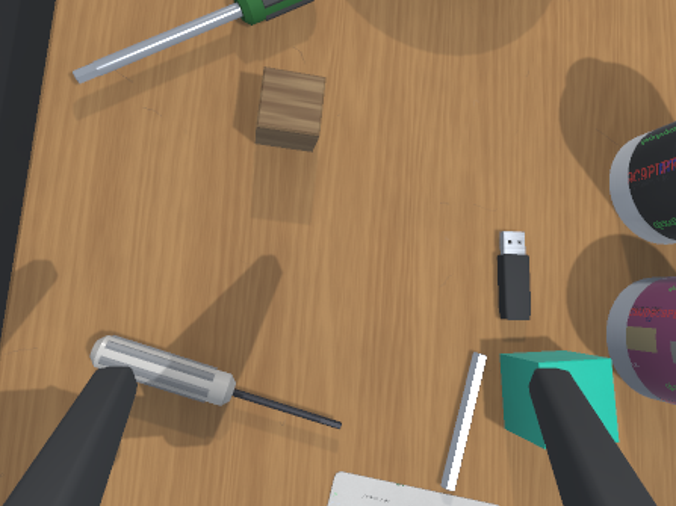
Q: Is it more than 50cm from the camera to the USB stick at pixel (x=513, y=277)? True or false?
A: false
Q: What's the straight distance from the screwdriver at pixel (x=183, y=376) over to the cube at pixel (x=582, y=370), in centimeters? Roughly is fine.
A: Estimated: 18cm.
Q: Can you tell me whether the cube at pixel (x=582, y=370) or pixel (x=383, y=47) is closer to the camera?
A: The cube at pixel (x=582, y=370), by the look of it.
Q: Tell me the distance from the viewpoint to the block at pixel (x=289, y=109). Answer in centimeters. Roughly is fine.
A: 23cm.
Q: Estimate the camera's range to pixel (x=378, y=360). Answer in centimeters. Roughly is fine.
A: That's 26cm.
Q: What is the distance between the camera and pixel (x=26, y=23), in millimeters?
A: 612mm, roughly.
